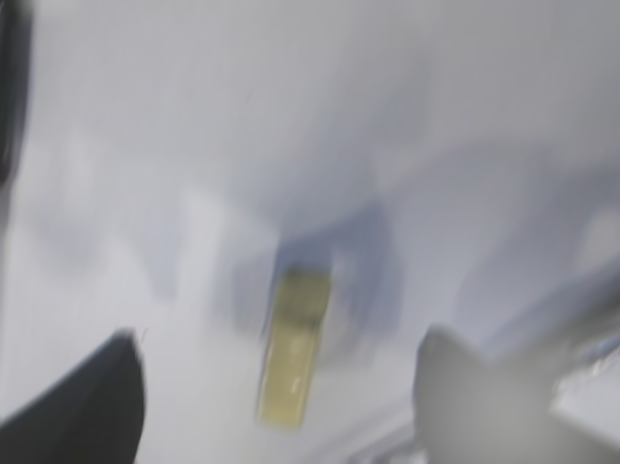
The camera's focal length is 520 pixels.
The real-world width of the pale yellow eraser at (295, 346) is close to one centimetre.
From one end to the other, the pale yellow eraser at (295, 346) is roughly four centimetres.
